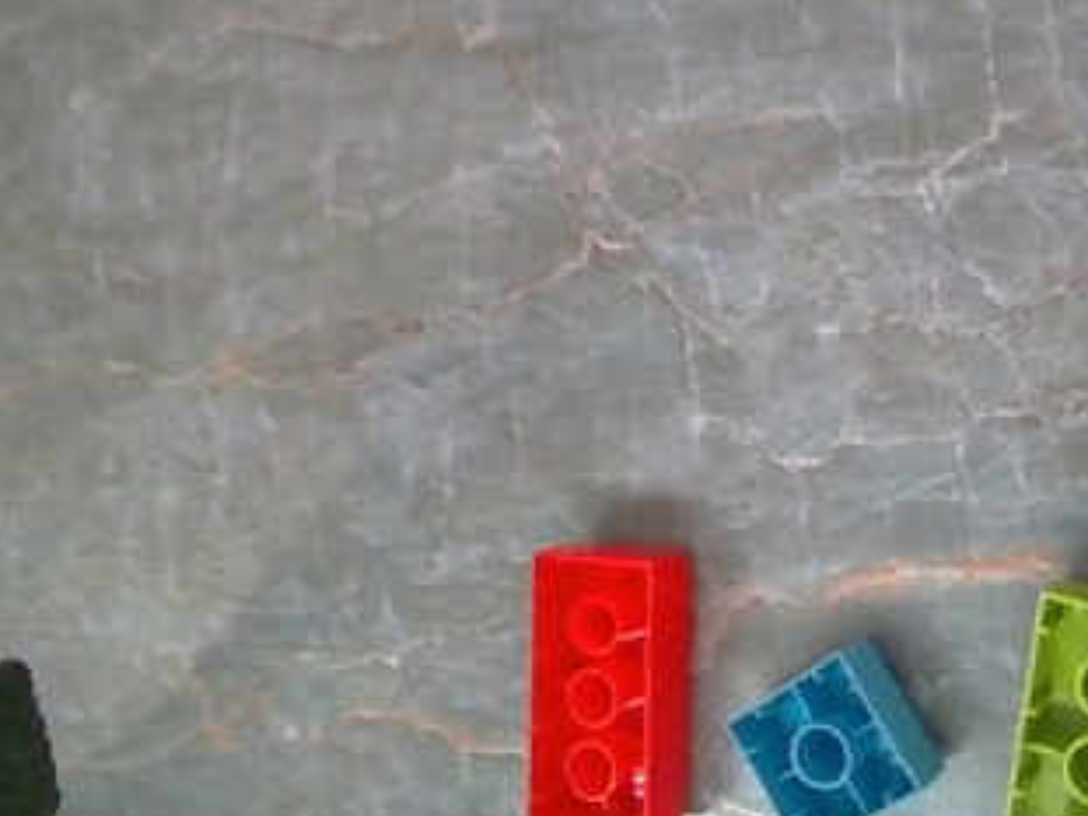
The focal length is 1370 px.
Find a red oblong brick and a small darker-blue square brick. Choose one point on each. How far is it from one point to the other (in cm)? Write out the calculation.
Red oblong brick: at (606, 695), depth ~ 31.5 cm
Small darker-blue square brick: at (830, 744), depth ~ 29.1 cm
Gap in the image plane ~ 4.9 cm
Depth gap = 31.5 - 29.1 = 2.4 cm
Straight-line distance = sqrt(gap in the image plane**2 + depth gap**2) = sqrt(4.9**2 + 2.4**2) = 5.5 cm
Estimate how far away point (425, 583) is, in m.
0.357
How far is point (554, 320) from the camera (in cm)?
34.9
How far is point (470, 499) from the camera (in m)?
0.354
